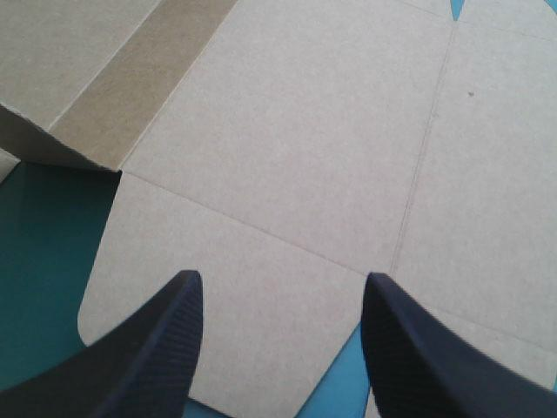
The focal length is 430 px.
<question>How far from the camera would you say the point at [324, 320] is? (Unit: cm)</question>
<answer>24.7 centimetres</answer>
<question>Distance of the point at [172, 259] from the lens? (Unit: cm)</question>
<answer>25.7 centimetres</answer>
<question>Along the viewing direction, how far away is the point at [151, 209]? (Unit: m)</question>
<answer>0.272 metres</answer>
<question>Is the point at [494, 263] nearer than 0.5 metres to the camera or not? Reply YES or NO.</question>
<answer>YES</answer>
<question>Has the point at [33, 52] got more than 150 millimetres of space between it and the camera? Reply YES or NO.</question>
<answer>YES</answer>
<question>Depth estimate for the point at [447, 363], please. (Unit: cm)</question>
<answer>7.7 centimetres</answer>
